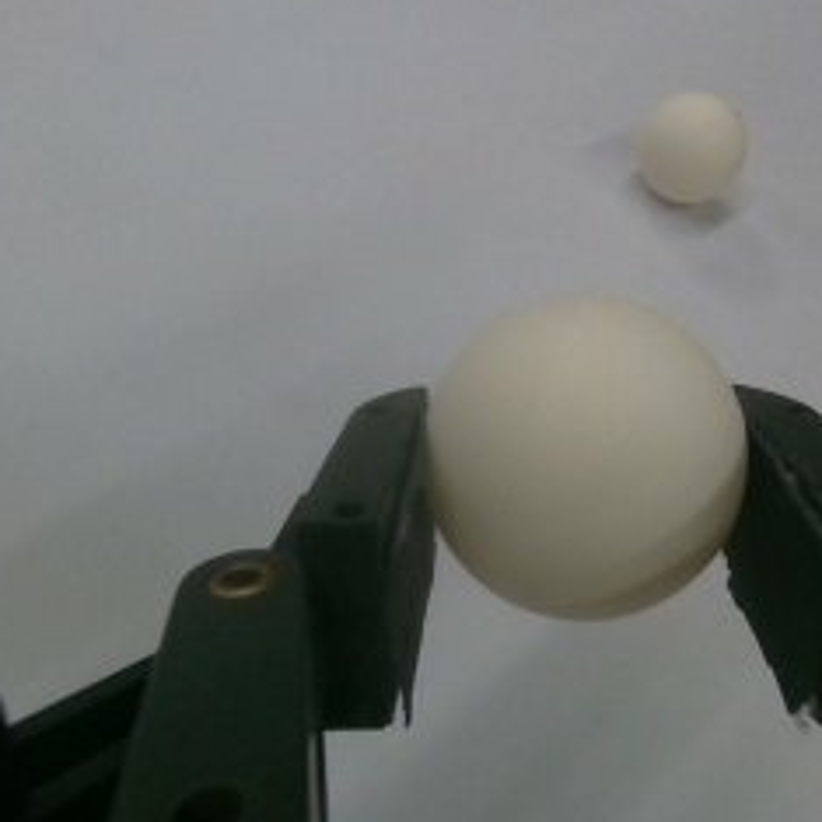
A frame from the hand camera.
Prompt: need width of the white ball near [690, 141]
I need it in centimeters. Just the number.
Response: 3.8

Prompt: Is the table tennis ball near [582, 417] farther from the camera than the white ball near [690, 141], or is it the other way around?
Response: white ball

